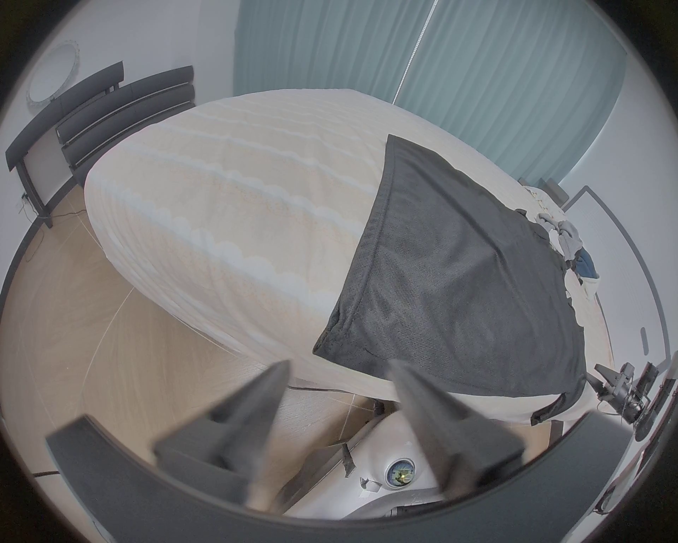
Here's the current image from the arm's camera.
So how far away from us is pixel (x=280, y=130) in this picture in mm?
around 248 mm
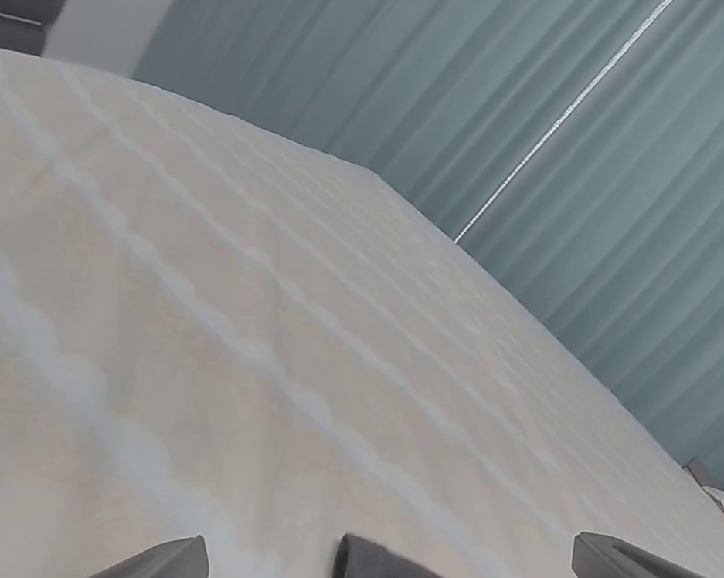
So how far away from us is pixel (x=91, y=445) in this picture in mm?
around 96 mm
